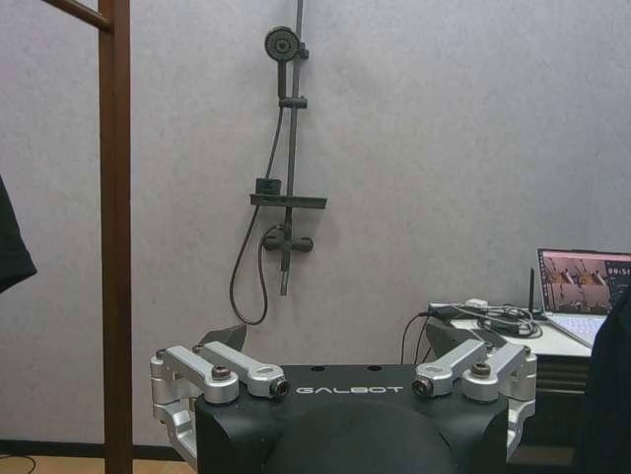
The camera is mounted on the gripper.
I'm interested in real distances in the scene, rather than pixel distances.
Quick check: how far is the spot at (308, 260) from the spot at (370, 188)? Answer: A straight line from the spot at (308, 260) to the spot at (370, 188) would be 1.2 ft long.
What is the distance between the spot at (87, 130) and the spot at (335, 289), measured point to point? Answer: Taking depth into account, the spot at (87, 130) and the spot at (335, 289) are 3.8 ft apart.
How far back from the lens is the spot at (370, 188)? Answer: In this image, the depth of the spot at (370, 188) is roughly 5.0 ft.
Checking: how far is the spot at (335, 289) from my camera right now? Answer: From the look of it, the spot at (335, 289) is 5.2 ft from the camera.
